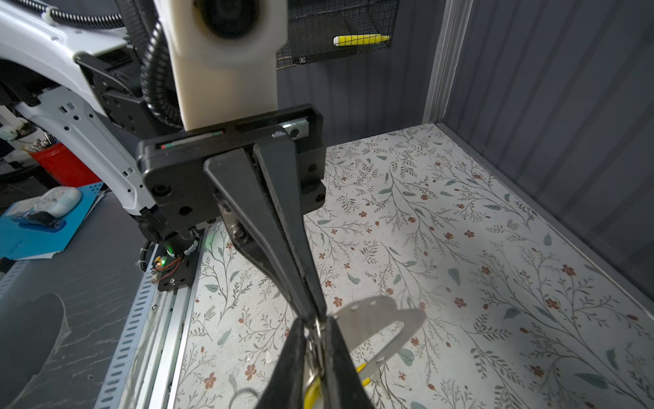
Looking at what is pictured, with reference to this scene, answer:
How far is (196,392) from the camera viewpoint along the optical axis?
13.65 inches

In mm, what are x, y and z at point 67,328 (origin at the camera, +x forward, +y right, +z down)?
(442, -478, 234)

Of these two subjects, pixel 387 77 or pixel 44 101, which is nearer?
pixel 44 101

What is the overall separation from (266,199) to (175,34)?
6.3 cm

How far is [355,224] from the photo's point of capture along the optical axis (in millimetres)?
516

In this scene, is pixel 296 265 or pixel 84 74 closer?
pixel 296 265

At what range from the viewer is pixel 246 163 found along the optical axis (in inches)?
4.32

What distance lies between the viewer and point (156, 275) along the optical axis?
1.593 ft

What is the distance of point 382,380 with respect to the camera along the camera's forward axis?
0.33 m

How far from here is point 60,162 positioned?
68.3cm

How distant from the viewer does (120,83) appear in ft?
0.62

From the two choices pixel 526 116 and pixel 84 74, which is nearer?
pixel 84 74

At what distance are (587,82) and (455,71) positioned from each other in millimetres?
334

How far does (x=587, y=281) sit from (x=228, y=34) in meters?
0.58

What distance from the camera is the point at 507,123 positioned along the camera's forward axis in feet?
1.78

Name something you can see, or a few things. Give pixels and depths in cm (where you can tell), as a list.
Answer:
- hanging key (367, 372)
- yellow stick (359, 38): 46.9 cm

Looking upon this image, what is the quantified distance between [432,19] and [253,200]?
75.8cm

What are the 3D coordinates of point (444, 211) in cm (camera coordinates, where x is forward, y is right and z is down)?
(50.5, 28.5, 2.6)
